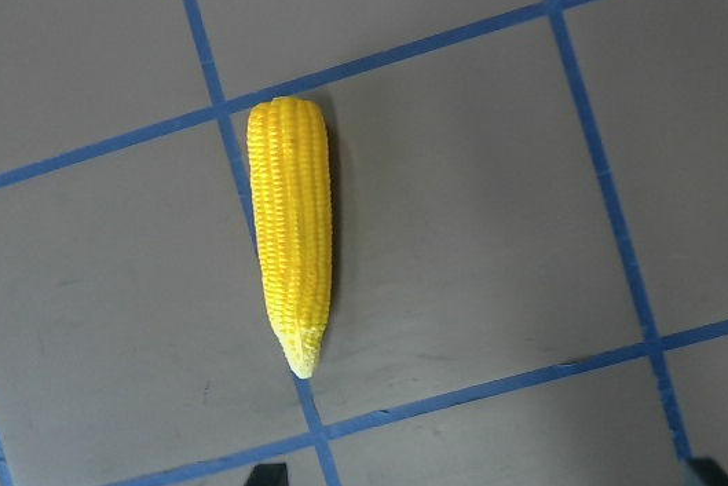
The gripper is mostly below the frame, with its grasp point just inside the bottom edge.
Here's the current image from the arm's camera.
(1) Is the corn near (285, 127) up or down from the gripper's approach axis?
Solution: Up.
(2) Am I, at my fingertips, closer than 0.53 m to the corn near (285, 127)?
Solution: Yes.
